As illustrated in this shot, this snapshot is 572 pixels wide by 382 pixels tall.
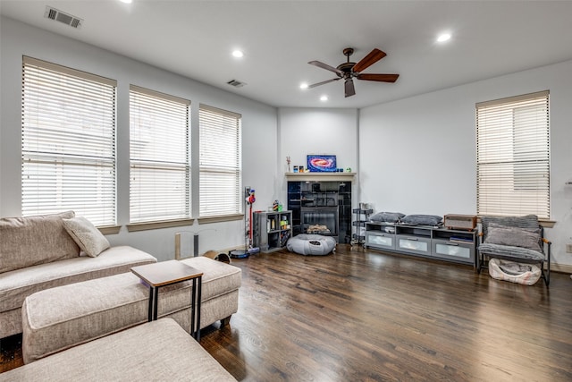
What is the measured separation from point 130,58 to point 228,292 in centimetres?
356

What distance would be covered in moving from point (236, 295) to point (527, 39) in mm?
4547

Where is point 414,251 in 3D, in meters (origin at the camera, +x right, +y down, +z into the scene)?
(2.35, 1.11, 4.76)

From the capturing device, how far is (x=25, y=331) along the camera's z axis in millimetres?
1493

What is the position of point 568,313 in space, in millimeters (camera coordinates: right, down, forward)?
(2835, 1227, 2605)

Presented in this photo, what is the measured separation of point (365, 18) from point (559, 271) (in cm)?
455

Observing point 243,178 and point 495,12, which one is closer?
point 495,12

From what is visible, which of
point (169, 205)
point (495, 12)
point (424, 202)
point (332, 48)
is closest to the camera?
point (495, 12)

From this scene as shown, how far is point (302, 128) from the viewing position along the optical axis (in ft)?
19.5

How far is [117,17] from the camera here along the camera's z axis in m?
2.82

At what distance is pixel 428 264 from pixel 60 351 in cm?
468

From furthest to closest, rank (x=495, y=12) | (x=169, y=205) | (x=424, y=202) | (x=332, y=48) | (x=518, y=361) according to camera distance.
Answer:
1. (x=424, y=202)
2. (x=169, y=205)
3. (x=332, y=48)
4. (x=495, y=12)
5. (x=518, y=361)

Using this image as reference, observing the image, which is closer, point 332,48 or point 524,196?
point 332,48

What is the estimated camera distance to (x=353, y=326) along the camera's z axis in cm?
235

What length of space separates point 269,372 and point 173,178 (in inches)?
132

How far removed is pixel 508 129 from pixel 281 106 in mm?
4196

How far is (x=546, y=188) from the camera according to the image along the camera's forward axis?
4.00m

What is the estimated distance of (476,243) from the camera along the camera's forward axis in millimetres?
4172

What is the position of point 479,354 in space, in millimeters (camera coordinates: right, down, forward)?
(1460, 1234, 1961)

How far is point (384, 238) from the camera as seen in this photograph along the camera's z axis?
5.13m

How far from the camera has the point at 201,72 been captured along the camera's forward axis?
414 centimetres

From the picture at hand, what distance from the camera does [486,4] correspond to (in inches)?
102

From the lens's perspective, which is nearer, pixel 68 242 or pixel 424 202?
pixel 68 242
